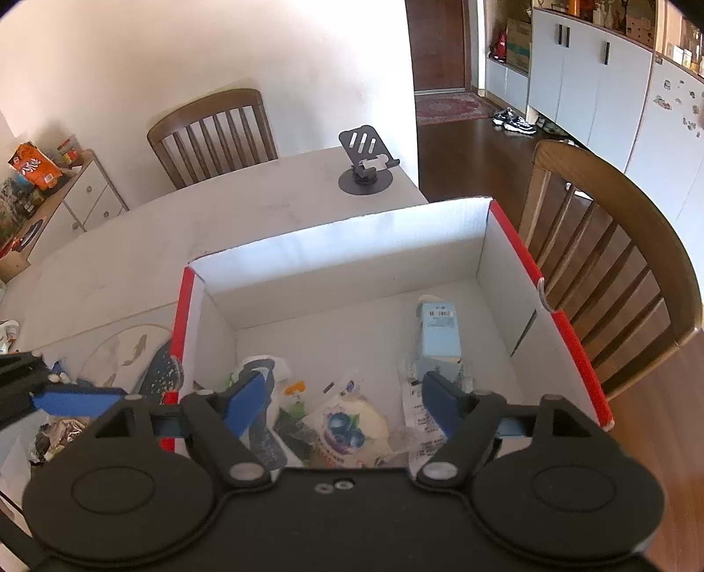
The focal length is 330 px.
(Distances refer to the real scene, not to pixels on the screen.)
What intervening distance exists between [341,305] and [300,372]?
3.10 inches

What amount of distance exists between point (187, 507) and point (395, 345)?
264 mm

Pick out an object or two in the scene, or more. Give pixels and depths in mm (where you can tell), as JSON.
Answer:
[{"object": "clear printed wrapper", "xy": [417, 418]}, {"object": "blueberry snack packet", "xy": [347, 427]}, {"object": "light blue carton", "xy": [437, 330], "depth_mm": 249}, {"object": "crumpled wrapper", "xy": [53, 436]}, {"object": "fish-patterned mat", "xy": [127, 352]}, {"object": "dark phone stand", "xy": [364, 172]}]

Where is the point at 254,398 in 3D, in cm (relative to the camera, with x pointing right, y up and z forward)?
(-3.9, -3.6, 11.9)

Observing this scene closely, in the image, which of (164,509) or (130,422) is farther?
(130,422)

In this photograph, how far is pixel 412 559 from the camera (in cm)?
3.6

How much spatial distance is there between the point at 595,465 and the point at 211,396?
0.106 metres

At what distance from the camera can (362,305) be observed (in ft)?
1.072

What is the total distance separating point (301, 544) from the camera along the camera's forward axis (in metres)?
0.039

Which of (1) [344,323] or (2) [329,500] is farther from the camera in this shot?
(1) [344,323]

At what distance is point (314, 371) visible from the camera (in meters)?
0.292

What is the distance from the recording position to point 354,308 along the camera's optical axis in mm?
326

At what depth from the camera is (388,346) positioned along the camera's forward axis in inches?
11.70

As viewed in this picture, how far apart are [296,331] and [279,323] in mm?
22

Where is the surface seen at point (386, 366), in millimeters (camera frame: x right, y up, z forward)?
(28, -53, 286)

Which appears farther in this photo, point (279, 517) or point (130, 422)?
point (130, 422)

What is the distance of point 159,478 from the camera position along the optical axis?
1.84 inches

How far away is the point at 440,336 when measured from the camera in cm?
24.4
